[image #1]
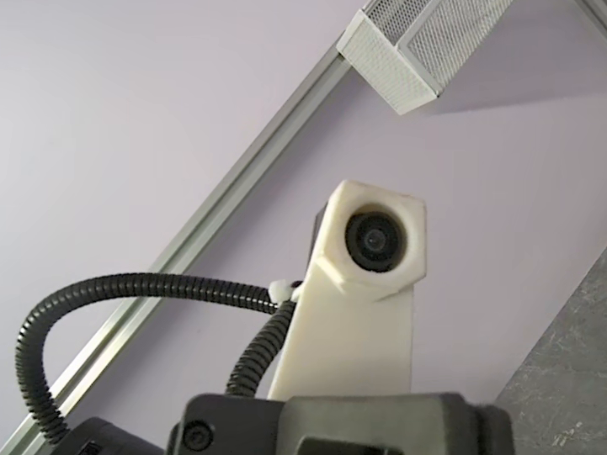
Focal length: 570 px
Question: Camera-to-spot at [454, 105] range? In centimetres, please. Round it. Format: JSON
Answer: {"estimate_cm": 70}

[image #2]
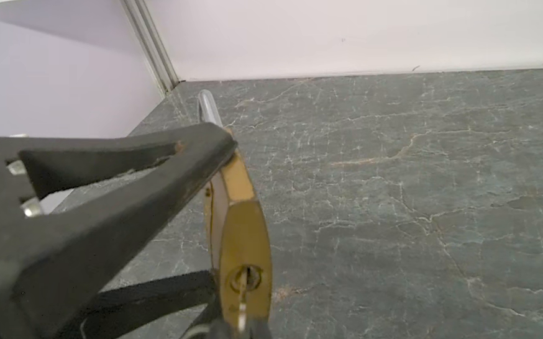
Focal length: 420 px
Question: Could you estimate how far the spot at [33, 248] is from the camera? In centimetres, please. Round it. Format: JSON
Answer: {"estimate_cm": 9}

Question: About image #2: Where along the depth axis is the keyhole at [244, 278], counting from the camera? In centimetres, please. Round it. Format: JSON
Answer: {"estimate_cm": 13}

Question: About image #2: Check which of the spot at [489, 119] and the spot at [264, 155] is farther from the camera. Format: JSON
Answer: {"estimate": "spot at [264, 155]"}

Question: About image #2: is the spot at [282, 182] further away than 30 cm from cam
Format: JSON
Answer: {"estimate": true}

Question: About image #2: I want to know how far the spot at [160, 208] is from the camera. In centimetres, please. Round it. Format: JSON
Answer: {"estimate_cm": 11}

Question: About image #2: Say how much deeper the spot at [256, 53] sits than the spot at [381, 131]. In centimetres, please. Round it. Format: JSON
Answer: {"estimate_cm": 21}

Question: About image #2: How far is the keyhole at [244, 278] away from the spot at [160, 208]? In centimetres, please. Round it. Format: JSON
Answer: {"estimate_cm": 4}

